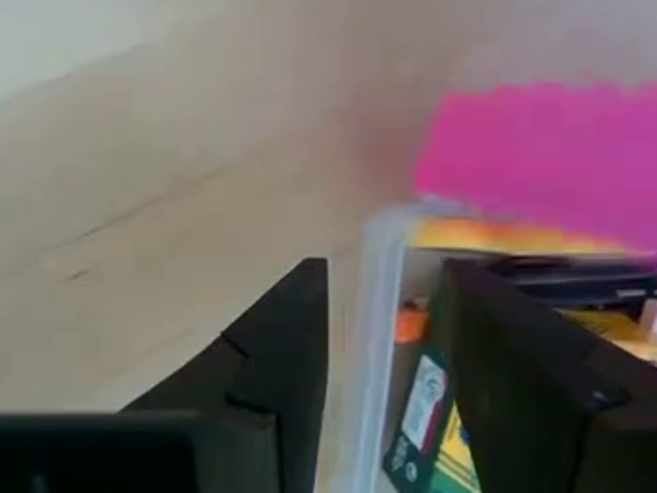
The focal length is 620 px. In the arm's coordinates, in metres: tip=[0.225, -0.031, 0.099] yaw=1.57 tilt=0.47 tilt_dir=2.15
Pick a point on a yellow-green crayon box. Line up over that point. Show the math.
Yellow-green crayon box: pixel (429, 444)
Where the gripper would land: (226, 210)
Offset right in the picture ~ 0.068 m
Offset up in the picture ~ -0.087 m
Picture right, in the arm's axes = (cos(yaw), sin(yaw)) = (cos(1.57), sin(1.57)) = (0.001, 1.000)
Picture up, in the arm's axes = (-sin(yaw), cos(yaw)) = (-1.000, 0.001)
Move = offset right * picture right + offset up * picture up = 0.068 * (0.001, 1.000) + (-0.087) * (-1.000, 0.001) = (0.087, 0.068) m
New position = tip + move = (0.225, -0.031) + (0.087, 0.068) = (0.312, 0.037) m
Length of the move = sqrt(0.087**2 + 0.068**2) = 0.110 m
Already lined up (within 0.02 m)? 0.110 >= 0.02, so no
